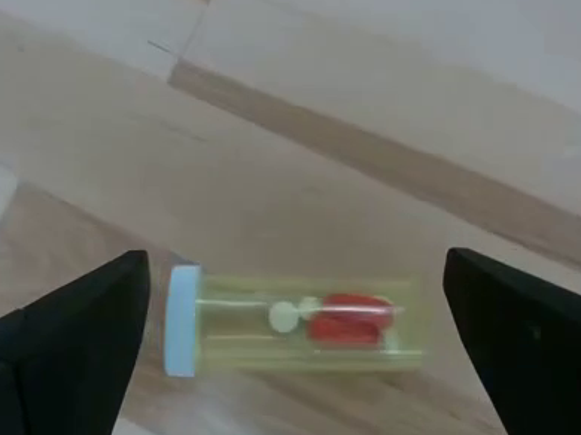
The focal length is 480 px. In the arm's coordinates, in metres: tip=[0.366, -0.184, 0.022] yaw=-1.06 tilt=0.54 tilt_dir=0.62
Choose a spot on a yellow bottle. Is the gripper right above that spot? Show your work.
Yellow bottle: at (292, 322)
Spot straight below the gripper: (301, 273)
Gap right in the picture: about -0.003 m
Gap up in the picture: about -0.013 m
Picture right, in the arm's axes = (cos(yaw), sin(yaw)) = (cos(-1.06), sin(-1.06)) = (0.489, -0.872)
Picture up, in the arm's axes = (-sin(yaw), cos(yaw)) = (0.872, 0.489)
Move = gap right * picture right + gap up * picture up = -0.003 * (0.489, -0.872) + (-0.013) * (0.872, 0.489) = (-0.013, -0.004) m
New position = tip + move = (0.366, -0.184) + (-0.013, -0.004) = (0.353, -0.188) m
Length of the move = sqrt((-0.013)^2 + (-0.004)^2) = 0.014 m
Lined up (within 0.02 m)? 0.014 < 0.02, so yes
